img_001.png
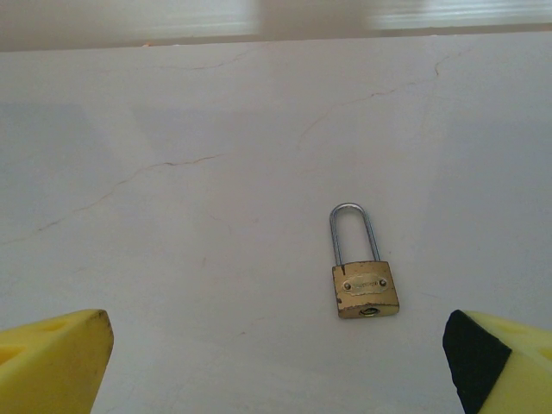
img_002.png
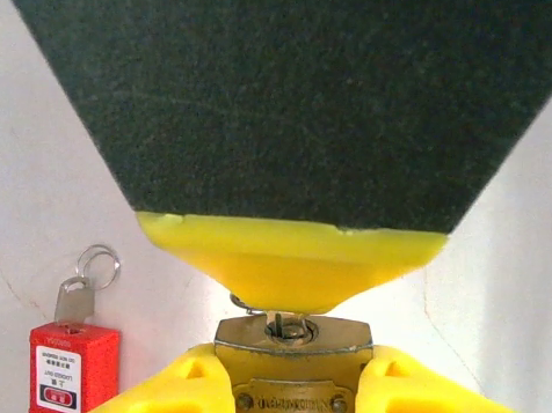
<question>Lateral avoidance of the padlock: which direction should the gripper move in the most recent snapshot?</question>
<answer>right</answer>
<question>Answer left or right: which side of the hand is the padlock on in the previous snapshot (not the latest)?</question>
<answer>right</answer>
